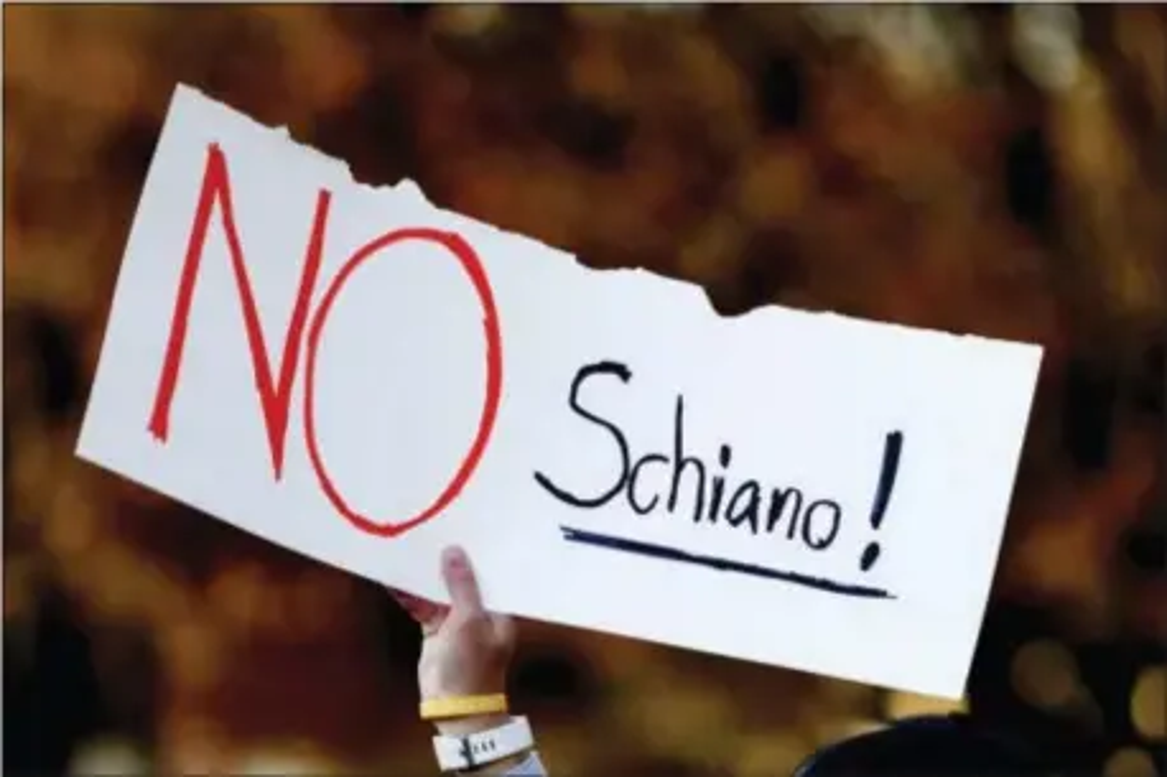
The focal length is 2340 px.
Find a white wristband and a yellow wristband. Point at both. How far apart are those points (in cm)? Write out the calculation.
White wristband: at (482, 747), depth ~ 163.4 cm
Yellow wristband: at (462, 706), depth ~ 164.1 cm
Gap in the image plane ~ 3.1 cm
Depth gap = 164.1 - 163.4 = 0.7 cm
Distance = sqrt(gap in the image plane**2 + depth gap**2) = sqrt(3.1**2 + 0.7**2) = 3.2 cm
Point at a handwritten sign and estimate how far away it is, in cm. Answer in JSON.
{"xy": [554, 416], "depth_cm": 163.5}
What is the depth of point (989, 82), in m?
1.639
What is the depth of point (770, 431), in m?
1.633
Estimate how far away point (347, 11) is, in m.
1.644
